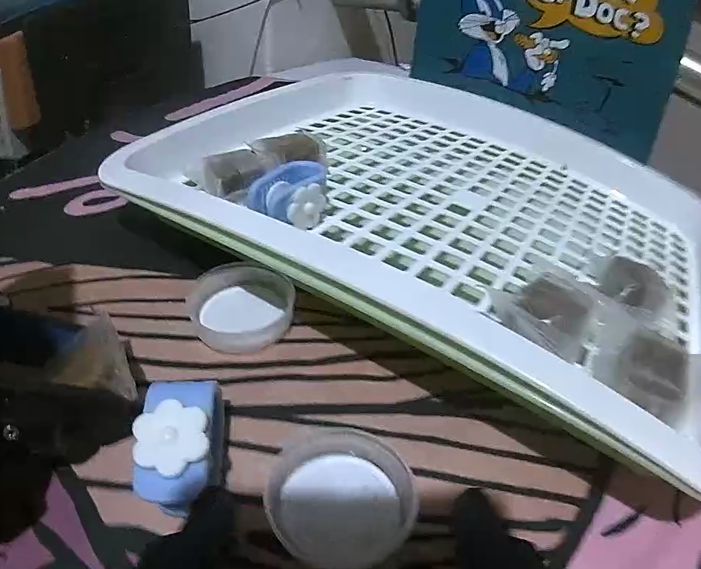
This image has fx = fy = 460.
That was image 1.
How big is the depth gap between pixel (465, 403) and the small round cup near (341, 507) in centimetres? 3.4 cm
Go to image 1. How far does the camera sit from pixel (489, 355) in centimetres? 12.0 cm
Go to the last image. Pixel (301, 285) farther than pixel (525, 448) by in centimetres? 3.7 cm
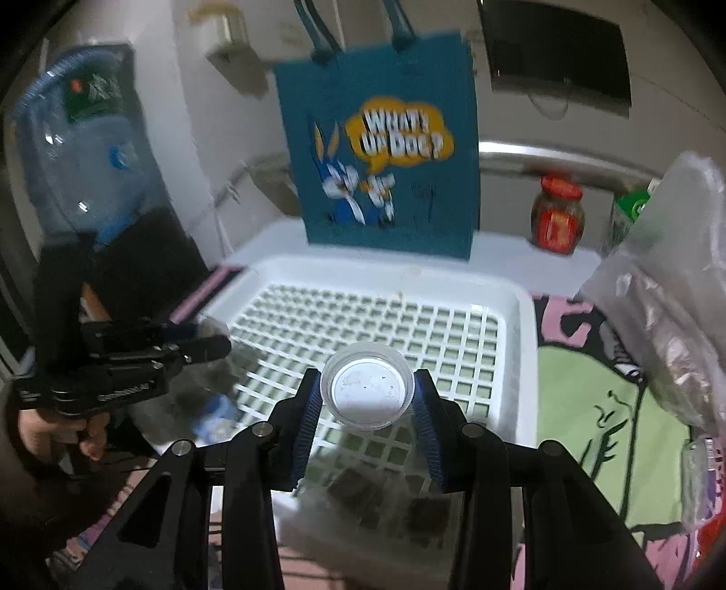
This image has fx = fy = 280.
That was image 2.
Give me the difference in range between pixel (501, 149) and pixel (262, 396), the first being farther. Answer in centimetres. 11.9 cm
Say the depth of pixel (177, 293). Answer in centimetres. 47.8 cm
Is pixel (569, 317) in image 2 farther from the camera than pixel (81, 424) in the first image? yes
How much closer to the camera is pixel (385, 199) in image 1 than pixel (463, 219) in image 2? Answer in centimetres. 9.5 cm
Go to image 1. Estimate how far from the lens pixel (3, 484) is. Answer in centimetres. 11.0 cm
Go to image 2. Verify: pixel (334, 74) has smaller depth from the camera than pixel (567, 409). no
